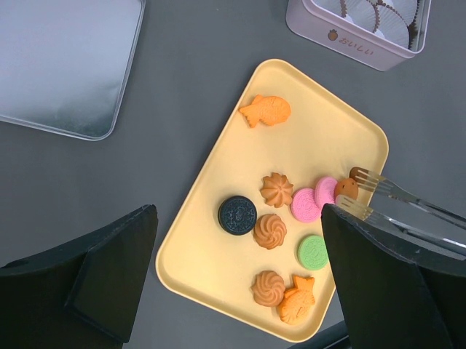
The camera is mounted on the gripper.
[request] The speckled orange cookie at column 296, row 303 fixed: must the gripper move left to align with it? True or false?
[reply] false
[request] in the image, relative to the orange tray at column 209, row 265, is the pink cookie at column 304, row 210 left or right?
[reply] right
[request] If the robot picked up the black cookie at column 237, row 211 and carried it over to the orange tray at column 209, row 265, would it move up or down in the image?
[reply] down
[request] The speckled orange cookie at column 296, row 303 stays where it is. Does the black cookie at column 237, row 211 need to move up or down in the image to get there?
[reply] down
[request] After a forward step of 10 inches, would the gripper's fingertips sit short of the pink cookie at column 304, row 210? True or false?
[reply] false
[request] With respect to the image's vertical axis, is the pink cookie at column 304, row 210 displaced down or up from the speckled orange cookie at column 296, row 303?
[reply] up
